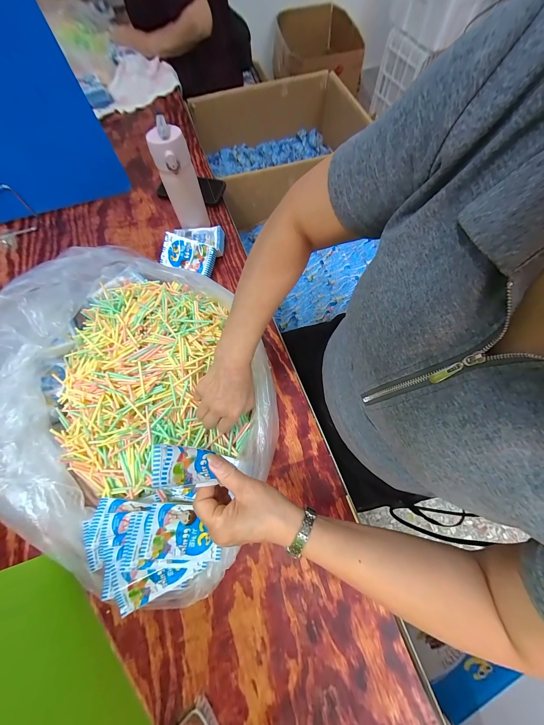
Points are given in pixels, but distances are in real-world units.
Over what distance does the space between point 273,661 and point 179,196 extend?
791 millimetres

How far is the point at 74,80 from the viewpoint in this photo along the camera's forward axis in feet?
1.740

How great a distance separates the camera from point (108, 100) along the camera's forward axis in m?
0.894

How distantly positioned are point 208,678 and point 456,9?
225.9cm

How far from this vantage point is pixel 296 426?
0.448 metres

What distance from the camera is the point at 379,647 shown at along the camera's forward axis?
1.136 feet

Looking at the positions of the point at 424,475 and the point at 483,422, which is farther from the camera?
the point at 424,475

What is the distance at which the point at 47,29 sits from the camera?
1.509ft

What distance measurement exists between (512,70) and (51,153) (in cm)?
103.7

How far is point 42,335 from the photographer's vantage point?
432 millimetres

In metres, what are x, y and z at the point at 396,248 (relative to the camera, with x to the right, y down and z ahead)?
(0.101, -0.093, 0.212)

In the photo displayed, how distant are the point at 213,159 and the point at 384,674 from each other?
5.005 feet

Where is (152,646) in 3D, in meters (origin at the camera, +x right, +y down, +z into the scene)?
(-0.161, 0.382, 0.350)

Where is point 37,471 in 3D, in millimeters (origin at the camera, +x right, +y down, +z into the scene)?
(-337, 157, 374)

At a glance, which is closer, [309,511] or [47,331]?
[309,511]

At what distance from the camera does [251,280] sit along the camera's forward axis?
1.081ft

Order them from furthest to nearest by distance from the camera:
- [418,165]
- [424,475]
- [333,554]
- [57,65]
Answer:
[57,65] → [333,554] → [424,475] → [418,165]

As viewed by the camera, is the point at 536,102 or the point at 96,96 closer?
the point at 536,102

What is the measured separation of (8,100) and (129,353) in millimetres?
730

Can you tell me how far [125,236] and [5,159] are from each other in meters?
0.495

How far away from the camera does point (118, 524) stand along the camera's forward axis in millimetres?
359

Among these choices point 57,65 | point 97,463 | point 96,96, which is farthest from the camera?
point 96,96

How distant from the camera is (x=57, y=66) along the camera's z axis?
20.07 inches
